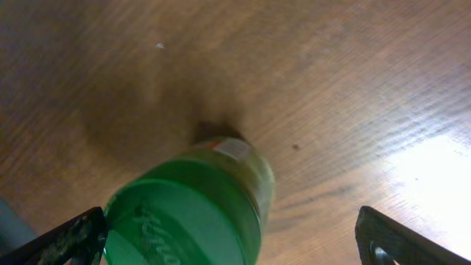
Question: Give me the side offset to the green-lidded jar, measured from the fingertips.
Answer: Left: 16mm

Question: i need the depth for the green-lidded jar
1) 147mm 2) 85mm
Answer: 2

